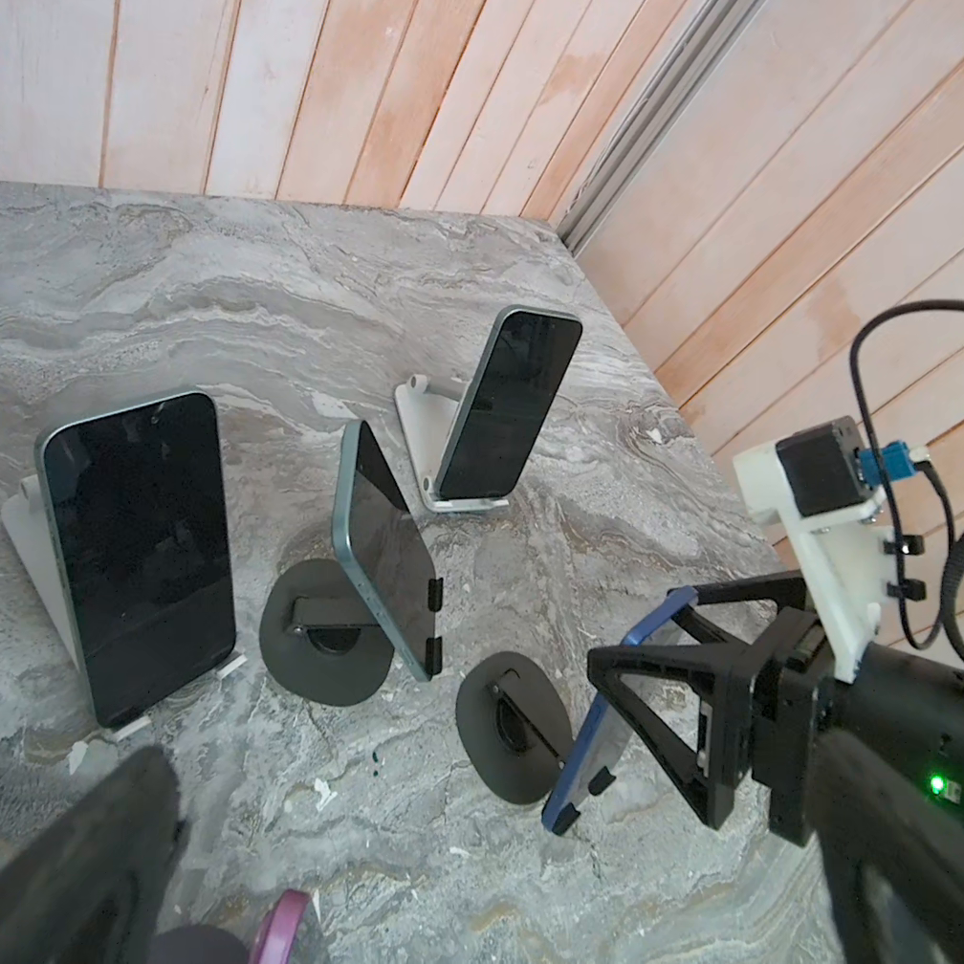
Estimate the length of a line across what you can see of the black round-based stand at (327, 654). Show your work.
Physical size ~ 8.4 cm
Opposite edges: (278, 578), (359, 702)
Apparent size = sqrt((359 - 278)**2 + (702 - 578)**2) = 148 px
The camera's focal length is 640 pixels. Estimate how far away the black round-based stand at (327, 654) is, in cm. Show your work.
Distance from the camera = focal length * physical size / apparent size = 640 * 8.4 / 148 = 36.3 cm
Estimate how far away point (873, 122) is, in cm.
62.6
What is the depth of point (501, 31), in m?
0.59
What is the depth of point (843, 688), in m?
0.25
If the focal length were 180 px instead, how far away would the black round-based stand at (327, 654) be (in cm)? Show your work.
Distance from the camera = focal length * physical size / apparent size = 180 * 8.4 / 148 = 10.2 cm
